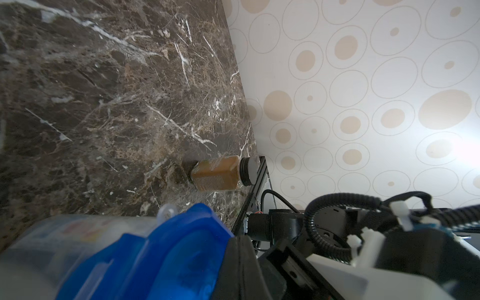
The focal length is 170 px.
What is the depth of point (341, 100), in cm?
55.2
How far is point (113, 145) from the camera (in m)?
0.184
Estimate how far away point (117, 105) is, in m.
0.193
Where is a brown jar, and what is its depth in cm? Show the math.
Position in the image: (230, 172)
Edges: (191, 178), (256, 169)
Apparent size = √((256 - 191)² + (178 - 169)²) = 66 px
Actual size ≈ 11.0 cm
Distance from the camera = focal length × actual size / apparent size = 170 × 11.0 / 66 = 28.3 cm
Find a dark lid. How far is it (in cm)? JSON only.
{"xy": [249, 167], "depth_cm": 25.7}
